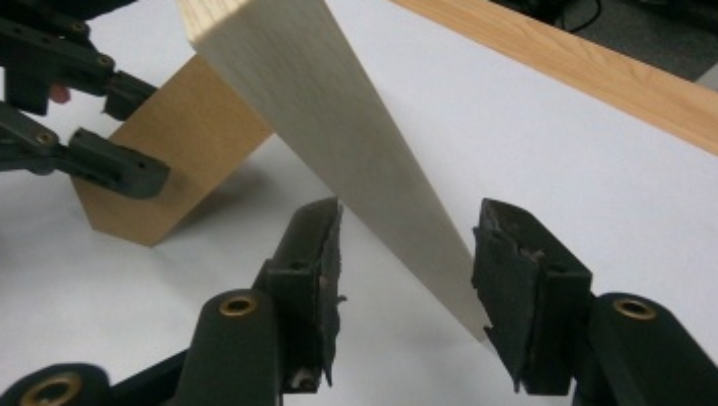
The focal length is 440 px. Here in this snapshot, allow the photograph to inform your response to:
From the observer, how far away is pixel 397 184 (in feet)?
0.341

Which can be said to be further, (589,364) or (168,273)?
(168,273)

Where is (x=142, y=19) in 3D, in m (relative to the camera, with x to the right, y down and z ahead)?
(-0.220, -0.187, 0.454)

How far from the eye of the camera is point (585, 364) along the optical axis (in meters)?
0.068

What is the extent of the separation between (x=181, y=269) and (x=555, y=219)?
224 millimetres

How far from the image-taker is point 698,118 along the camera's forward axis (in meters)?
0.335

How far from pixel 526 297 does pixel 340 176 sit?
4.4cm

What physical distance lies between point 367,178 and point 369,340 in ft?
0.474

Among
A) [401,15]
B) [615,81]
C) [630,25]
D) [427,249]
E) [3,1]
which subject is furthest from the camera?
[630,25]

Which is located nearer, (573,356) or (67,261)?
(573,356)

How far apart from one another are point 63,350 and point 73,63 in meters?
0.147

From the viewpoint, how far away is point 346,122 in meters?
0.084

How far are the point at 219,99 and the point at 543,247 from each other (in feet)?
0.551

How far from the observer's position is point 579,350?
0.070 meters

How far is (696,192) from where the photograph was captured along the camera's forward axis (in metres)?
0.266

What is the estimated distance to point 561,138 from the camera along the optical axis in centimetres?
30.4

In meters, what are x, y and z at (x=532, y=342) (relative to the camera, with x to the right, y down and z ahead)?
(0.030, 0.024, 0.075)

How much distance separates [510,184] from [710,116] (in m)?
0.192

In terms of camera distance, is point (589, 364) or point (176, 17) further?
point (176, 17)

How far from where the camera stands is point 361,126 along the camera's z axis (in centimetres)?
8.6

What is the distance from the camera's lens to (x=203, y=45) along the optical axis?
0.064m

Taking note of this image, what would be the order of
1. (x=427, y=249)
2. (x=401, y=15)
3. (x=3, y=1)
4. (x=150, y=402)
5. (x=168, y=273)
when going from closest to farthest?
(x=150, y=402) → (x=427, y=249) → (x=3, y=1) → (x=168, y=273) → (x=401, y=15)

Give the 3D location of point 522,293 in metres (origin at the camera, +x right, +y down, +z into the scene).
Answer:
(0.029, 0.016, 0.077)
